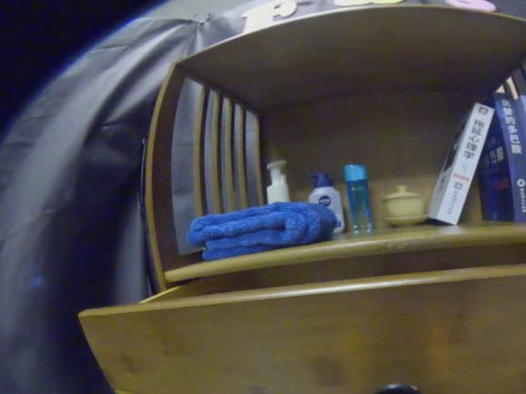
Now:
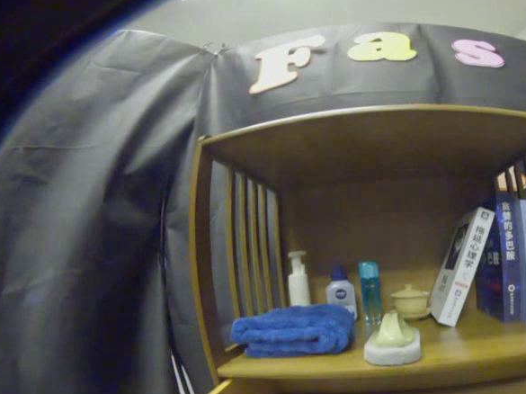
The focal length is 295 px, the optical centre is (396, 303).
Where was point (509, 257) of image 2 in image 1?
[515, 151]
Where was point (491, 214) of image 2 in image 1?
[490, 110]
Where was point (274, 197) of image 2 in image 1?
[255, 119]
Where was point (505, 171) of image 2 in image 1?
[503, 83]
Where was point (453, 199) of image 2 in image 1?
[449, 111]
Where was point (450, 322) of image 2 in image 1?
[450, 219]
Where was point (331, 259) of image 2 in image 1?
[316, 174]
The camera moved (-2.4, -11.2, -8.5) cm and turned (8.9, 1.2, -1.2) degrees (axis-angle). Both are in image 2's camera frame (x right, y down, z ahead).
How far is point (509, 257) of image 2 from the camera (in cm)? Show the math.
In image 1: (515, 151)
Lens distortion: too large to triangulate
Estimated depth ~ 50.6 cm
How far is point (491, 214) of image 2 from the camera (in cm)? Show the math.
In image 1: (490, 110)
Lens distortion: too large to triangulate
Estimated depth ~ 50.4 cm
